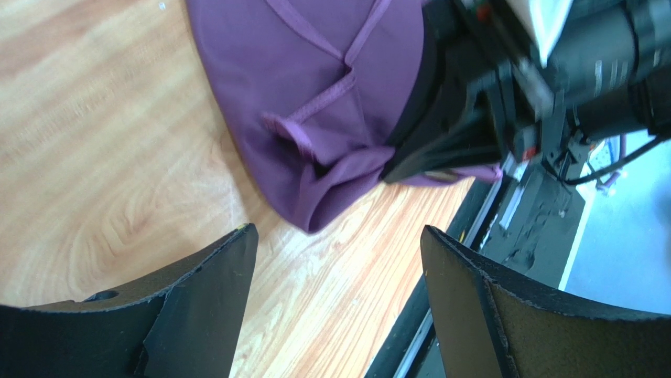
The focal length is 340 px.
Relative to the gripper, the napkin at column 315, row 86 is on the left.
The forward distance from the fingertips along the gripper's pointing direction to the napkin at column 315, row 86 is 5.1 inches.
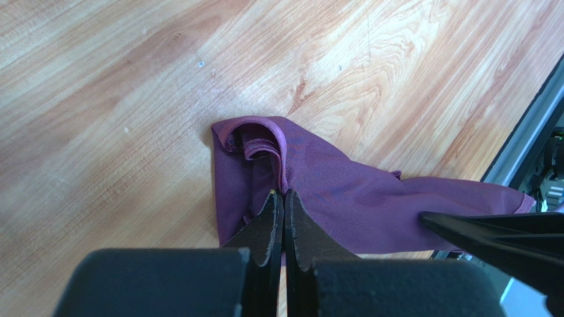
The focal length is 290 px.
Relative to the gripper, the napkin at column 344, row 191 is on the right.
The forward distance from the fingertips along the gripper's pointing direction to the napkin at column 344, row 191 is 0.8 inches.
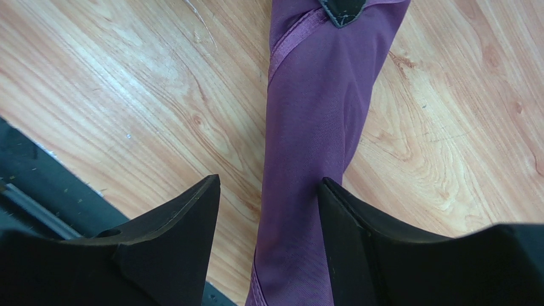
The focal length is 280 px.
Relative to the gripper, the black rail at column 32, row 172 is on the left.
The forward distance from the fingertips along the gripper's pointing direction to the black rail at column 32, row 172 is 0.7 inches.
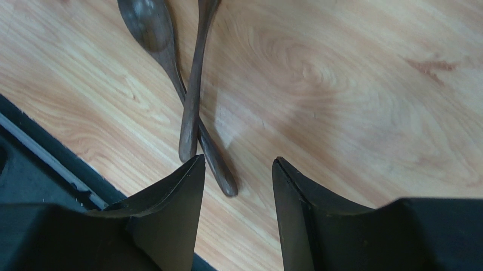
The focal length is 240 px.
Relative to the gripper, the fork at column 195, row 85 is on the left.
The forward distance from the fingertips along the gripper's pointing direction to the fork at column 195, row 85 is 1.8 inches.
